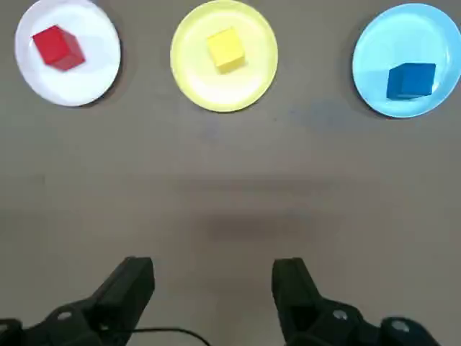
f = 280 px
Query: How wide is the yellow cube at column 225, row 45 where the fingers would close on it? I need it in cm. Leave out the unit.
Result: 5.2
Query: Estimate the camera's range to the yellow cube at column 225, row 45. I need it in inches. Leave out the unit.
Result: 17.5
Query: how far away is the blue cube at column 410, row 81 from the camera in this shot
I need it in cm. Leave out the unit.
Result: 44.9
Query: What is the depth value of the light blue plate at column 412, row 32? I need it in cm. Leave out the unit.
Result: 48.0
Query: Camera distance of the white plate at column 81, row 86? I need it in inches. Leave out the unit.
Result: 19.7
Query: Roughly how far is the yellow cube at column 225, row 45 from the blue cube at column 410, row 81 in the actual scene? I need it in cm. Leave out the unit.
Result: 30.7
